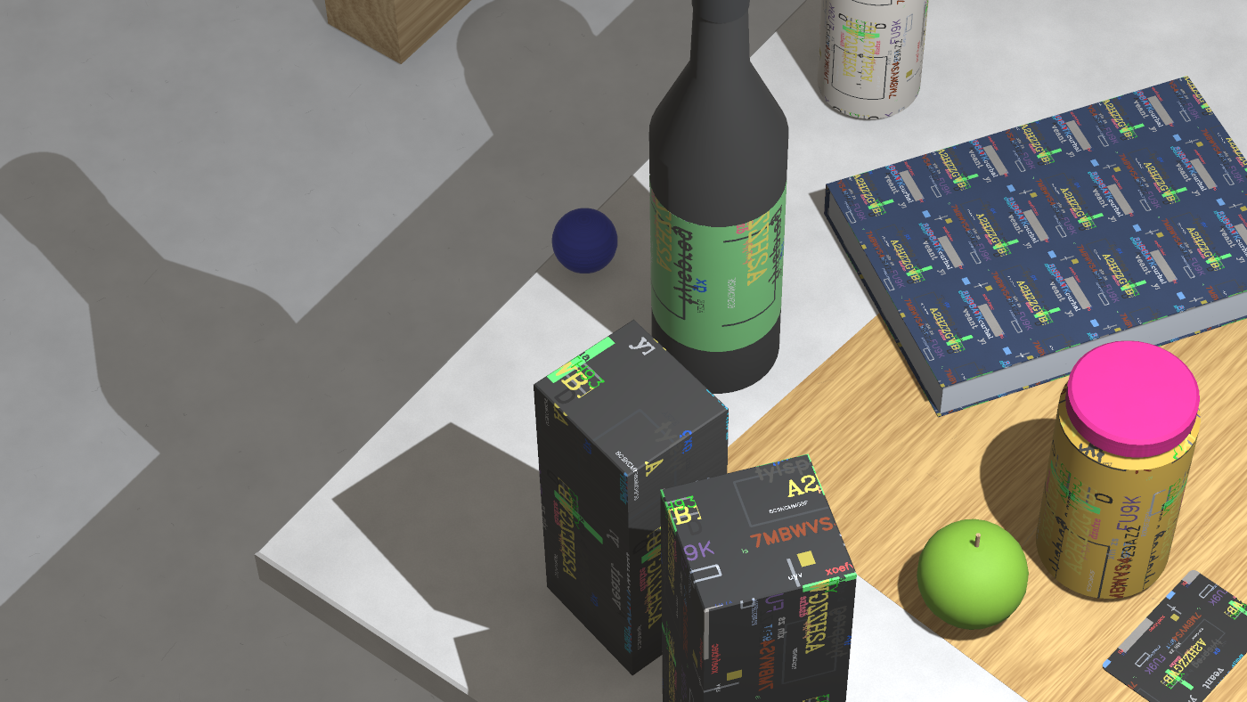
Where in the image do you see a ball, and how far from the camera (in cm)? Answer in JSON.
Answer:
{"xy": [584, 240], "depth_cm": 169.9}

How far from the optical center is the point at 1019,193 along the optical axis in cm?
172.4

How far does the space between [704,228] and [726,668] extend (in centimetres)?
27.9

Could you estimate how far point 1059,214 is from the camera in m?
1.714

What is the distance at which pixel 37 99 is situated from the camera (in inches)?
109.64

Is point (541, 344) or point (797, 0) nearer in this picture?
point (541, 344)

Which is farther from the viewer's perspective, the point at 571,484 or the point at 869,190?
the point at 869,190

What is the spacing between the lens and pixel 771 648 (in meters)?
1.384

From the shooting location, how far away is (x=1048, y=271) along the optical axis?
1687mm

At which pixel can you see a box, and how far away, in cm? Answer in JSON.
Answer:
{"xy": [615, 477], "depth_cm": 141.8}

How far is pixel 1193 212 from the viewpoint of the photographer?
1713mm

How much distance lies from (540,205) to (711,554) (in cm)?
135.5

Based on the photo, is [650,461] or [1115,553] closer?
[650,461]

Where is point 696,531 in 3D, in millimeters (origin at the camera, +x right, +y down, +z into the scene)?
(35, 87, 1368)

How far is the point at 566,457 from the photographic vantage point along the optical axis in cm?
145.9

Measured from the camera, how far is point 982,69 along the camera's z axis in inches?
72.01

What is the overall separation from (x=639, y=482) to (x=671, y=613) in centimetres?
7.3

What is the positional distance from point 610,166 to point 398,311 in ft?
0.858

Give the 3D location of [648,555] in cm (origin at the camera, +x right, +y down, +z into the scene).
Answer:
(1.3, 10.6, 147.4)
